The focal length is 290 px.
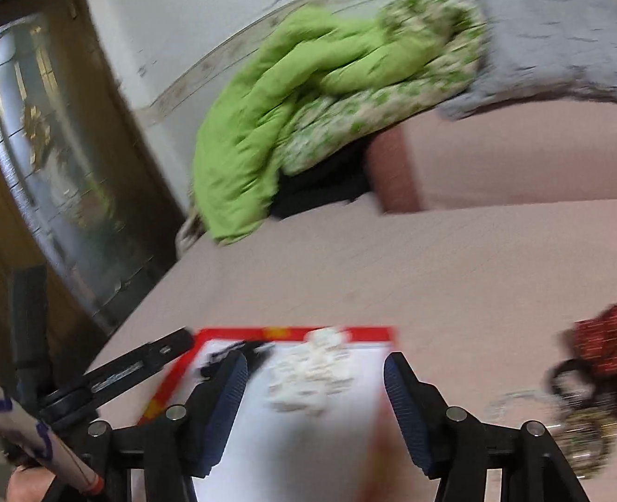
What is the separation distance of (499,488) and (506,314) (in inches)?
7.10

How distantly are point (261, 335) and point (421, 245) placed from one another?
0.27 meters

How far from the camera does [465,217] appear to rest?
434 millimetres

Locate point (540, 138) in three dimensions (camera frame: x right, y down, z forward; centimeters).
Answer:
(41.6, -22.1, 36.2)

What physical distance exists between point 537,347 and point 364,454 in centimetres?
19.0

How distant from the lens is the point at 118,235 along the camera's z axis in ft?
2.98

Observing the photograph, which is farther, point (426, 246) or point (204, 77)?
point (204, 77)

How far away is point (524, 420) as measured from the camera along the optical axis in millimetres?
148

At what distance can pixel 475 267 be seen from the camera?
0.32 metres

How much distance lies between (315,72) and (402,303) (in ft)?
1.72

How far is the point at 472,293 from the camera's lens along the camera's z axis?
288 millimetres

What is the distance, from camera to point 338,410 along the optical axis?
0.23 metres

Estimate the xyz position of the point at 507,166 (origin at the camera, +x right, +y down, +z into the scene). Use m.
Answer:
(0.358, -0.165, 0.413)

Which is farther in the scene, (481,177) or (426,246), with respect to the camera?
(481,177)

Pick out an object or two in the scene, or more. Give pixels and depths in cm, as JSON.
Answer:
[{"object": "red tray", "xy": [291, 334], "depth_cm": 31.1}]

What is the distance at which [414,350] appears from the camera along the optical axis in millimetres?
258

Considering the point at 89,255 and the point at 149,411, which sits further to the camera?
the point at 89,255

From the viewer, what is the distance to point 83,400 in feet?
0.34
